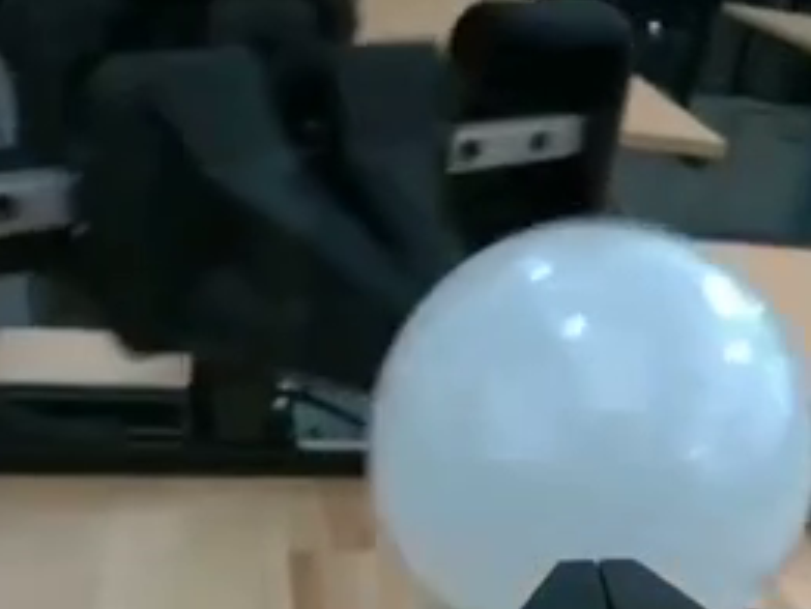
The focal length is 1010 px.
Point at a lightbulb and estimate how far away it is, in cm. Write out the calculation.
Location: (598, 417)
Edges: (374, 502), (805, 372)
Size in the image = √((805 - 374)² + (502 - 372)²) = 450 px
True size ≈ 5.6 cm
Depth = focal length × true size / size in the image = 1010 × 5.6 / 450 = 12.6 cm
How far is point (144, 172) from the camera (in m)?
0.176
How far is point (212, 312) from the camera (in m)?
0.189
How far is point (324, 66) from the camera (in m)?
0.193
